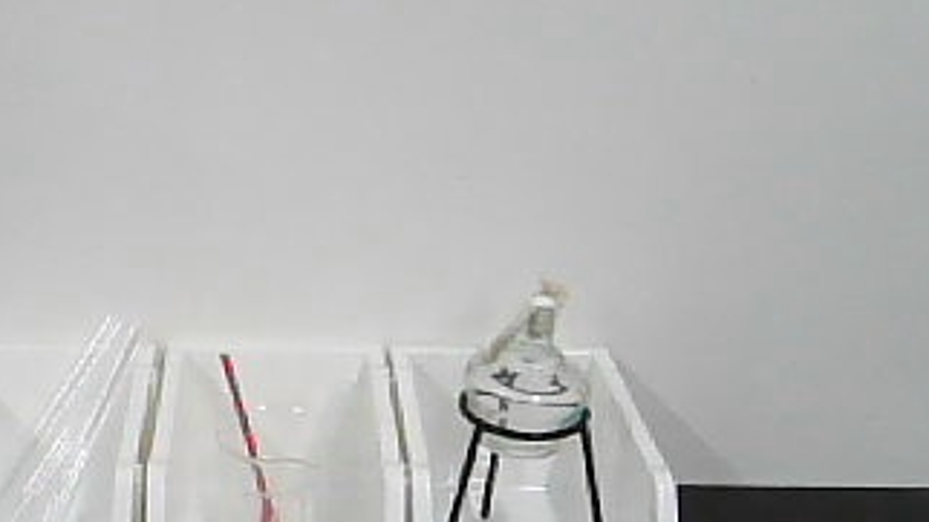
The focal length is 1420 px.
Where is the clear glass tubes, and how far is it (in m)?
(67, 451), 0.996 m
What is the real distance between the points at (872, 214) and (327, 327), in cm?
38.3
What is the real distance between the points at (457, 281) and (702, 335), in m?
0.18
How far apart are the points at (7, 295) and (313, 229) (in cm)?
21.9
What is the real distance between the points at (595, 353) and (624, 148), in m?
0.15
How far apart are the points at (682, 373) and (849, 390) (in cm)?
12.9
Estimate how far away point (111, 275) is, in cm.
99.0
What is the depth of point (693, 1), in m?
0.92
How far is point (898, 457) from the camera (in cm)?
105.0
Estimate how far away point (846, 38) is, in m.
0.93
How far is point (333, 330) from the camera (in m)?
1.01
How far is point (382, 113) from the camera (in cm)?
93.9
